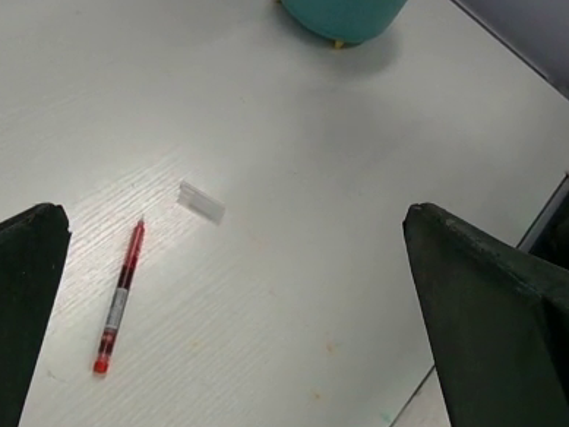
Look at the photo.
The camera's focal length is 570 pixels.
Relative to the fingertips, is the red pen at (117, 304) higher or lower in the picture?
lower
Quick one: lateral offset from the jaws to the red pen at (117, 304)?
9.3 centimetres to the left
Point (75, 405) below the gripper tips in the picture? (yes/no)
yes
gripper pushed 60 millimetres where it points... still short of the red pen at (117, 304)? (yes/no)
yes
